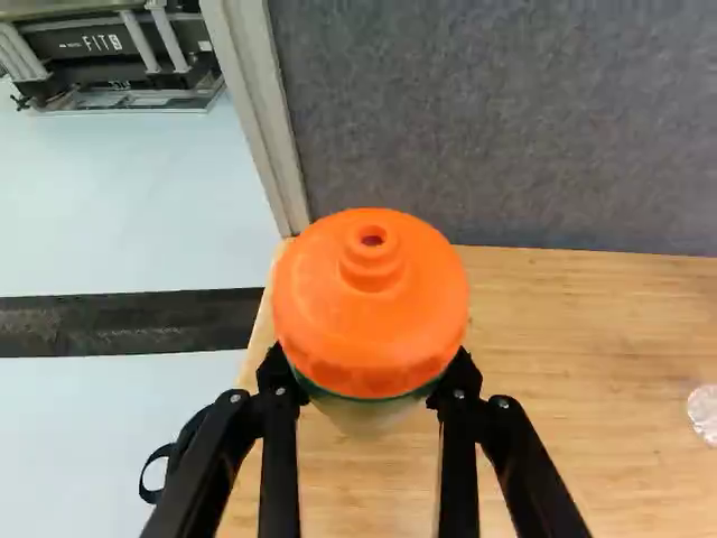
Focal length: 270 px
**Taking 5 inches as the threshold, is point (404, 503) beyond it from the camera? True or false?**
true

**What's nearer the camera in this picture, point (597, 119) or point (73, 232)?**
point (597, 119)

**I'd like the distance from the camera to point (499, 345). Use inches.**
12

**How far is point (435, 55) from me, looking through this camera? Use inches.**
8

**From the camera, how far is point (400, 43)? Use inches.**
8

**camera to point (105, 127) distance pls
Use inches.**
75

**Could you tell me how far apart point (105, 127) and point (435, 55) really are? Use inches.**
110

